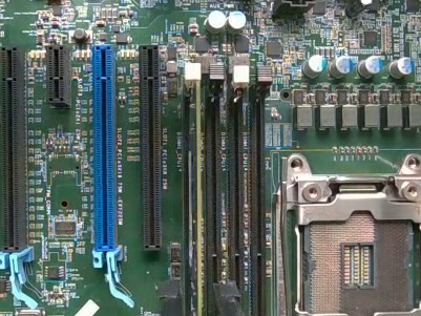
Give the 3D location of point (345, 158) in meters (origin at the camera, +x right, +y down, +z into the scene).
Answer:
(0.063, 0.000, 0.200)

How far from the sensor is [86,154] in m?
0.185

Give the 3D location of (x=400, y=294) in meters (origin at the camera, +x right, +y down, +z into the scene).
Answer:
(0.088, 0.064, 0.200)

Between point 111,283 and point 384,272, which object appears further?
point 384,272

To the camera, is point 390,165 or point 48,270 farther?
point 390,165

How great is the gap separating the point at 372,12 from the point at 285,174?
87 mm

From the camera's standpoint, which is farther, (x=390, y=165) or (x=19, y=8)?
(x=390, y=165)

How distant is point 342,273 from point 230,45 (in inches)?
4.61

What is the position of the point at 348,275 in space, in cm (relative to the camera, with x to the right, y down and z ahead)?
(6.3, 5.5, 19.7)

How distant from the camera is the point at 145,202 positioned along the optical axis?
185 mm

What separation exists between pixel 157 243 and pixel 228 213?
0.116 ft

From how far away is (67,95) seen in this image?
7.04 inches

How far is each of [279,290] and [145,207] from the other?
0.073m

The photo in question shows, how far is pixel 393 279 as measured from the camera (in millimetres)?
199

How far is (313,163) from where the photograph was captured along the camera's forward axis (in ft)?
0.649

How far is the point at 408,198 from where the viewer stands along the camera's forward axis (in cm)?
19.7

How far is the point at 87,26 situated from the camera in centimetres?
18.6

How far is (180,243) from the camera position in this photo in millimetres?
190

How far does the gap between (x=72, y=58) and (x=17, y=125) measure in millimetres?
39

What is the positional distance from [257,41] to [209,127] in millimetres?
46

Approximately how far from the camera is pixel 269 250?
19.3cm
